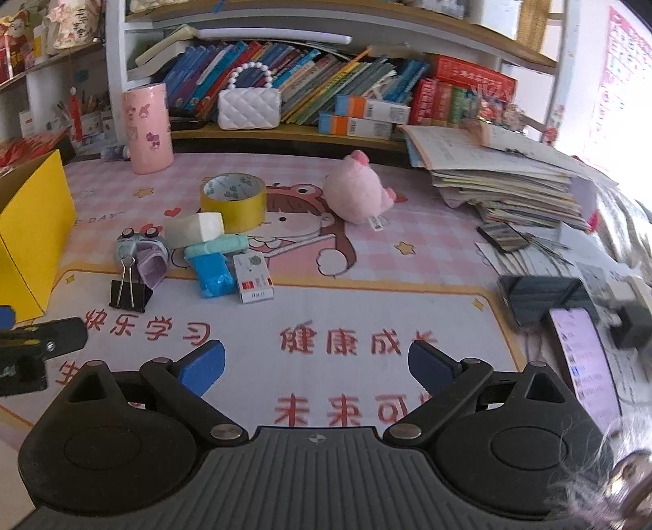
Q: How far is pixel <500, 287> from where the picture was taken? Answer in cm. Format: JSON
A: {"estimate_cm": 28.9}
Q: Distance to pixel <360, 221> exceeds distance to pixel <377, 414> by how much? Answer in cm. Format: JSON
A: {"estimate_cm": 16.4}
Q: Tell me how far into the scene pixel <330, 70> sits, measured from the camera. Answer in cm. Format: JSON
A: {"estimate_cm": 52.1}
